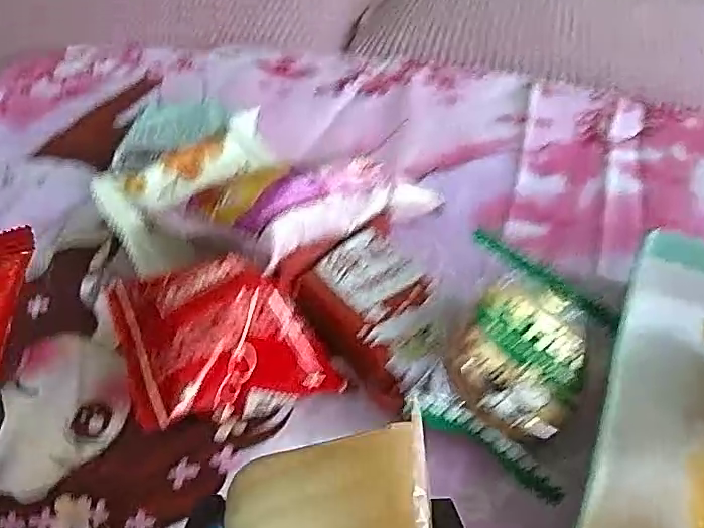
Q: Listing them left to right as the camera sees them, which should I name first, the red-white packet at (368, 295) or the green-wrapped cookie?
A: the red-white packet
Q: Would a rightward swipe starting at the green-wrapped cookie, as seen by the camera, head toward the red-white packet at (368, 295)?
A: no
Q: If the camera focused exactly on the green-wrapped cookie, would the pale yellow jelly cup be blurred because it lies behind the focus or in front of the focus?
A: in front of the focus
